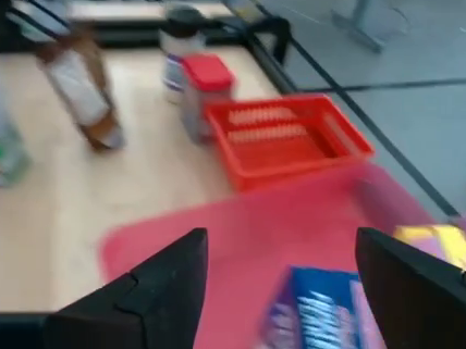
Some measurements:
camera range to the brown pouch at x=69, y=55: 31.7 centimetres
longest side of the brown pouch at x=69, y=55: 12.2 centimetres
